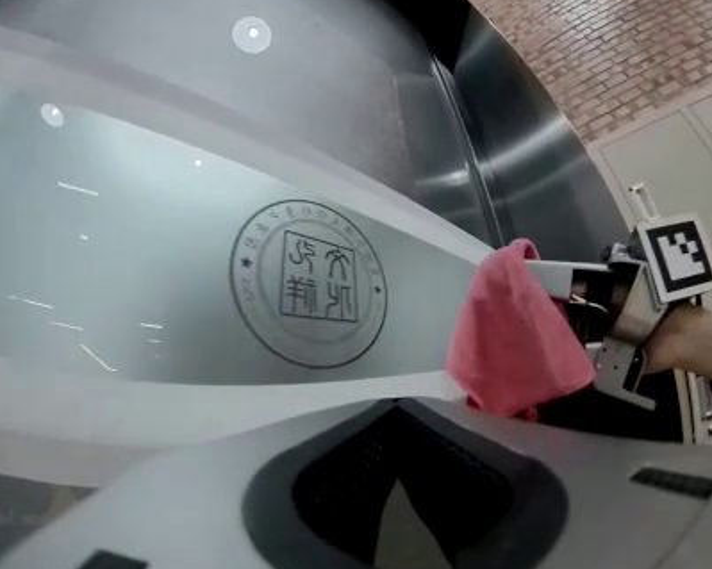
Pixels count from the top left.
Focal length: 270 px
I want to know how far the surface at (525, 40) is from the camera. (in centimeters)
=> 100.2 centimeters
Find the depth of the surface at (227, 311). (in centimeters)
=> 14.2 centimeters
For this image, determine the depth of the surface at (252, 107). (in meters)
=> 0.187 meters
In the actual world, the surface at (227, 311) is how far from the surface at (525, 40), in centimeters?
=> 193.3 centimeters
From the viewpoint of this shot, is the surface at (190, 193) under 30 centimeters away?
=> yep
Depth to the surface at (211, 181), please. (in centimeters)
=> 15.3 centimeters
